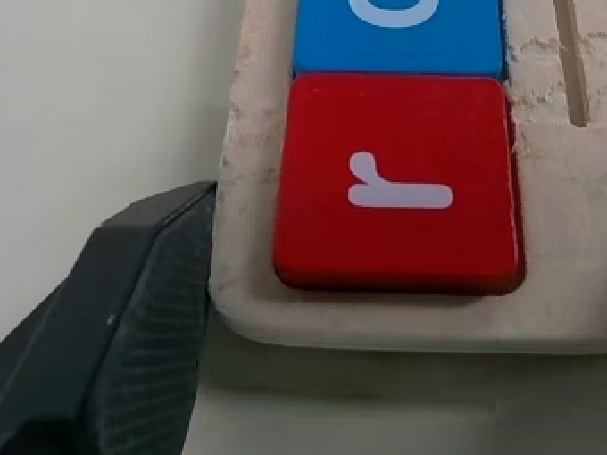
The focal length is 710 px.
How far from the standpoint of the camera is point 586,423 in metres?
0.096

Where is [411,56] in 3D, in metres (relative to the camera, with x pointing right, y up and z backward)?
(0.015, 0.024, -0.097)

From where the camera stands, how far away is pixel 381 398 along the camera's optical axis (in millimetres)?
101

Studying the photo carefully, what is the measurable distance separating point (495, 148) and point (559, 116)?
0.60 inches

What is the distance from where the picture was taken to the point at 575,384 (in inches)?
3.92

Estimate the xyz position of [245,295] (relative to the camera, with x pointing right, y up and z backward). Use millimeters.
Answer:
(-7, -9, -93)

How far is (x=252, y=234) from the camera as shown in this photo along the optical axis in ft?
0.314

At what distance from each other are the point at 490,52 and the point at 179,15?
0.064 metres

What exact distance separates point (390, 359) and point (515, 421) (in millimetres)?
19

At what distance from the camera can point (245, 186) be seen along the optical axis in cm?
9.9

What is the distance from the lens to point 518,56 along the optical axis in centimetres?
10.3

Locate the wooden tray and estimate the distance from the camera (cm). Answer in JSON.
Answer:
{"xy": [436, 36], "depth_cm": 9.9}

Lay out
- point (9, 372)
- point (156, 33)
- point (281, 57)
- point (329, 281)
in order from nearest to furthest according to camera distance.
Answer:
point (9, 372) < point (329, 281) < point (281, 57) < point (156, 33)

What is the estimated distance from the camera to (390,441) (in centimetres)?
9.8

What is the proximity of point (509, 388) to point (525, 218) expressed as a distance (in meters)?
0.026

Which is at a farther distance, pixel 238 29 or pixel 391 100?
pixel 238 29

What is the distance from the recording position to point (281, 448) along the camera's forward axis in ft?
0.325
